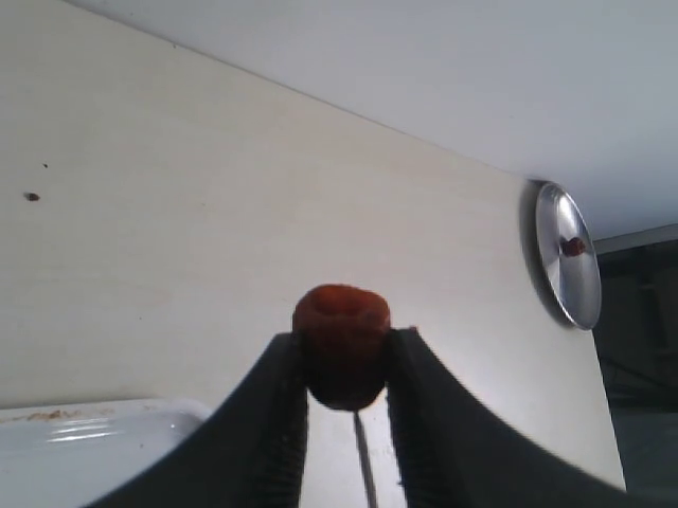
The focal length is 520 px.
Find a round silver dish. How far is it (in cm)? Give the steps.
Location: (568, 271)
Endpoints: (548, 182), (585, 330)
Apparent size = √((585 - 548)² + (330 - 182)²) = 153 px
Real size ≈ 21.3 cm
Distance = focal length × real size / apparent size = 520 × 21.3 / 153 = 72.4 cm
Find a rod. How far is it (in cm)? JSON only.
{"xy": [363, 456], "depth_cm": 36.5}
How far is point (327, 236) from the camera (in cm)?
39.6
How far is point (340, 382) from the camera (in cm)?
11.3
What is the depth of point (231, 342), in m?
0.308
